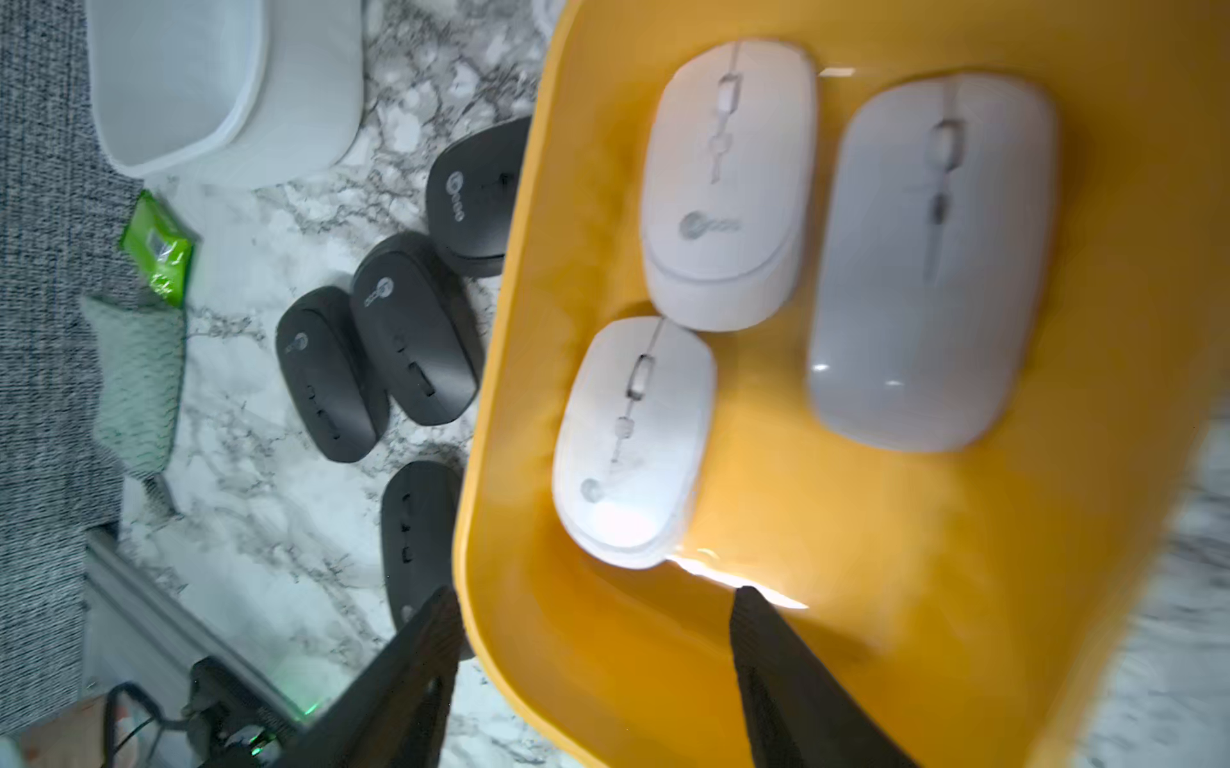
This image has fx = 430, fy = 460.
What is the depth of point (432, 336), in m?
0.212
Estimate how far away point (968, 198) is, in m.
0.127
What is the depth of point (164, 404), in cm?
34.1
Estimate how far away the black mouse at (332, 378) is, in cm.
23.3
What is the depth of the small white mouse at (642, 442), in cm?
17.2
